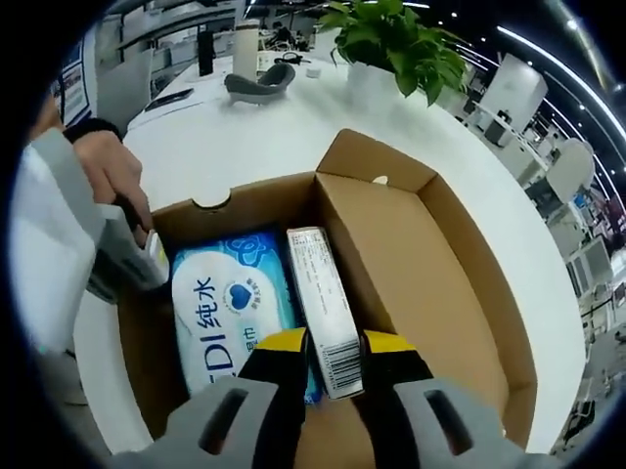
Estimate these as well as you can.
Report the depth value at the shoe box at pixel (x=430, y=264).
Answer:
About 0.155 meters from the camera.
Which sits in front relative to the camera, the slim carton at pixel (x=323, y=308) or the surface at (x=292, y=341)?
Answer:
The surface at (x=292, y=341) is nearer the lens.
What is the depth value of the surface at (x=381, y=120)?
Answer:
That's 0.428 meters.
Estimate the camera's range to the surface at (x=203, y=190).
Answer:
Estimated at 0.229 meters.
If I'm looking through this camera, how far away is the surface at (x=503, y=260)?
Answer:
0.269 meters, roughly.
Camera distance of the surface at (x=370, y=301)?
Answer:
0.109 meters from the camera.
